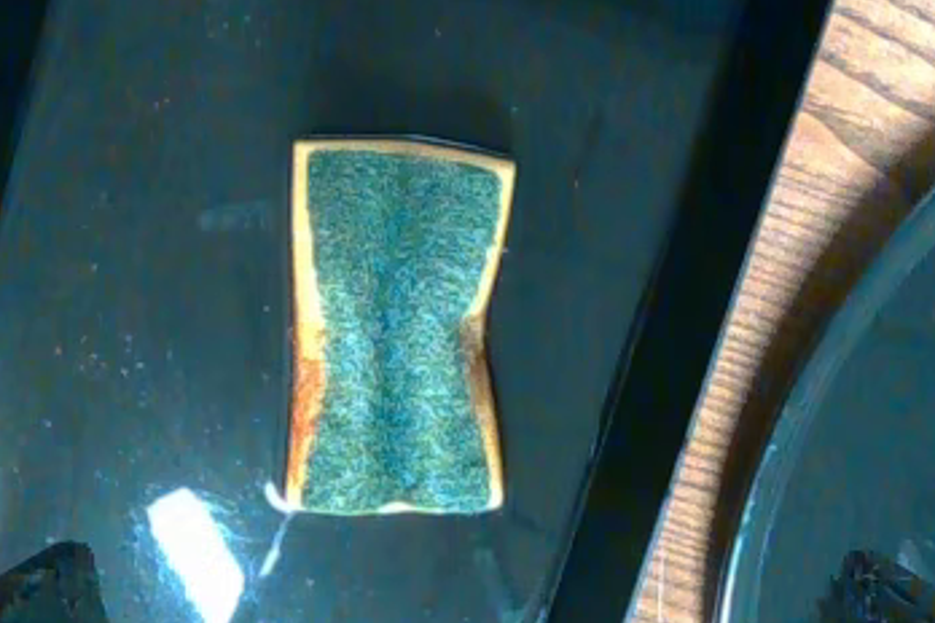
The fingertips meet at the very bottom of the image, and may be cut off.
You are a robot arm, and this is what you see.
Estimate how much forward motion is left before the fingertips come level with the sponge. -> 121 millimetres
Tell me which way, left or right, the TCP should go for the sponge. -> Left
